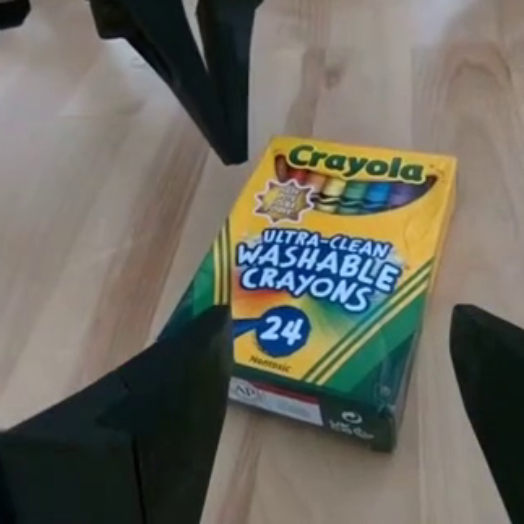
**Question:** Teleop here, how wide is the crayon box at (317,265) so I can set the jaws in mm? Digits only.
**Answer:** 72

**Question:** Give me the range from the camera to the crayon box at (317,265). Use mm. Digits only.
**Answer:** 167

